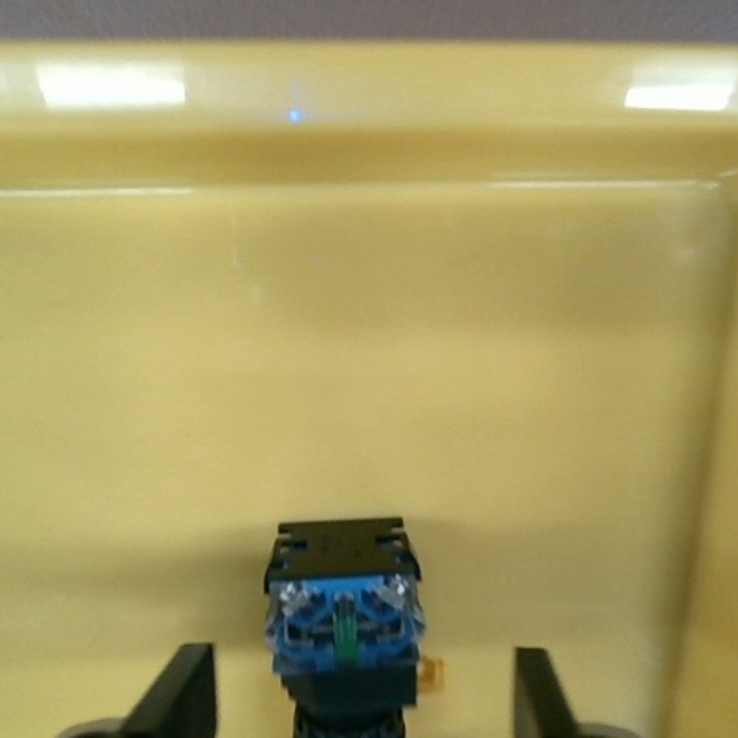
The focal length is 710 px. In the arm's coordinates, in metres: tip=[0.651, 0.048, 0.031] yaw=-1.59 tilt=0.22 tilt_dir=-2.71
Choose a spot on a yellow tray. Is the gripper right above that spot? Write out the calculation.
Yellow tray: at (544, 303)
Going straight down, the gripper lands at: (369, 671)
Error right in the image ≈ 0.046 m
Error up in the image ≈ 0.081 m
Image right, in the arm's axes = (cos(yaw), sin(yaw)) = (cos(-1.59), sin(-1.59)) = (-0.019, -1.000)
Image up, in the arm's axes = (-sin(yaw), cos(yaw)) = (1.000, -0.019)
Move = error right × image right + error up × image up = 0.046 × (-0.019, -1.000) + 0.081 × (1.000, -0.019) = (0.080, -0.048) m
New position = tip + move = (0.651, 0.048) + (0.080, -0.048) = (0.731, 0.000) m
Length of the move = √(0.080² + (-0.048)²) = 0.093 m
Lined up (within 0.02 m)? 0.093 ≥ 0.02, so no
